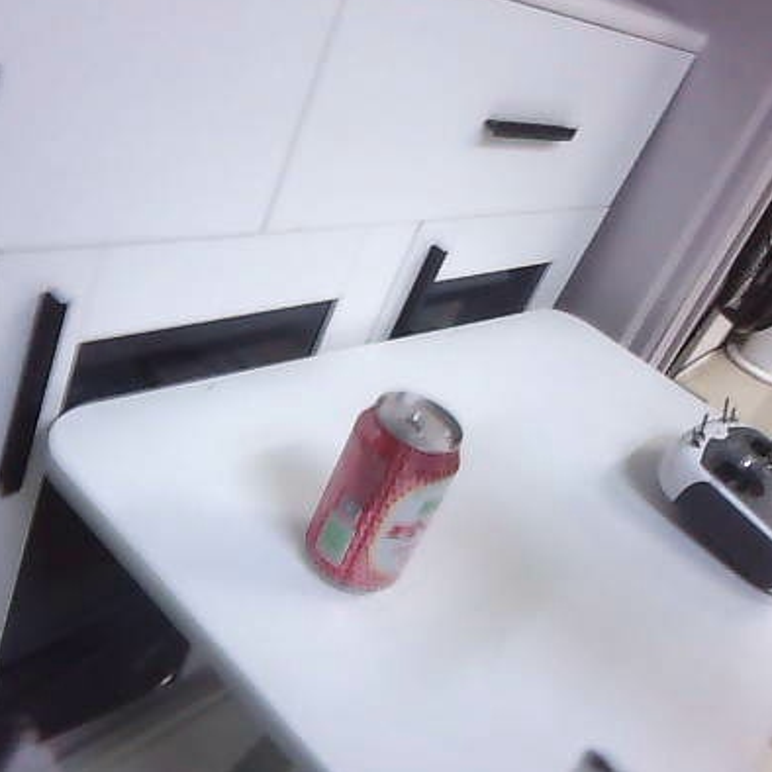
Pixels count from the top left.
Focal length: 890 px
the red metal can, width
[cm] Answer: 6.2 cm
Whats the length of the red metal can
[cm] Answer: 12.4 cm
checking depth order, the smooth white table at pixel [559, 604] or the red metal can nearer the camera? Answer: the red metal can
